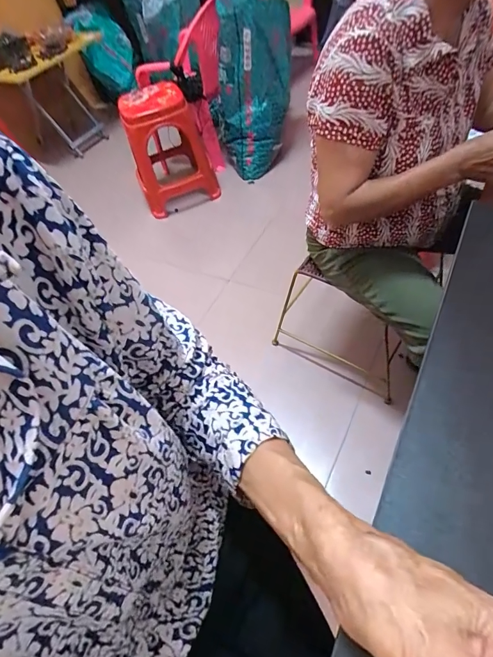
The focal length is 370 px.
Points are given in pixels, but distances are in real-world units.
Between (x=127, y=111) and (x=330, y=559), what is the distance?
1652mm

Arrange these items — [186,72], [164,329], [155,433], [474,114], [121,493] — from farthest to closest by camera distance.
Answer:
[186,72] > [474,114] > [164,329] > [155,433] > [121,493]

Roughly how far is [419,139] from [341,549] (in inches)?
26.95

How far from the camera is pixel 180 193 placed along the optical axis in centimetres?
178.9

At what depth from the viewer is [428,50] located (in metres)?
0.592

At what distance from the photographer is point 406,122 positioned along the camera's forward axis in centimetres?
63.1

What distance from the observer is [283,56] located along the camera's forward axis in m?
1.337

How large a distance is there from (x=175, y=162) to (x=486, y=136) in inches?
56.14

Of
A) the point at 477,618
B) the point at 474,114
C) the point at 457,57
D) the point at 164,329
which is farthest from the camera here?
the point at 474,114

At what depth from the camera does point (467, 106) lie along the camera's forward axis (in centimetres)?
71.8

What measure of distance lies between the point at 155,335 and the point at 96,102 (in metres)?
2.386

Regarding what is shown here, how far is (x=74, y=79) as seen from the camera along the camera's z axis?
210.1 cm

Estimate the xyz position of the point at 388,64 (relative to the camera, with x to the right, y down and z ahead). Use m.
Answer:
(0.216, -0.403, 0.565)

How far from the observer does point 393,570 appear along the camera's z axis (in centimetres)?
17.2

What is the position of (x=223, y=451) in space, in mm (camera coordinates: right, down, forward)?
(-18, 95, 285)

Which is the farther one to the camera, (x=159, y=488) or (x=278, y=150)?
(x=278, y=150)

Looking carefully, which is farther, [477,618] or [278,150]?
[278,150]

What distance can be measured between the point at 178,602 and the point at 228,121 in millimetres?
1666

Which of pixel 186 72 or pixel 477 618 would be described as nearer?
pixel 477 618

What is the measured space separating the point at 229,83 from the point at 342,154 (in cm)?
108.4

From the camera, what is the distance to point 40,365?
0.174 metres

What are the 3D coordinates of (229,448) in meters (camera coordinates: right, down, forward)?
(-0.013, 0.091, 0.281)

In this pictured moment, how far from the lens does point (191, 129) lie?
1.432m
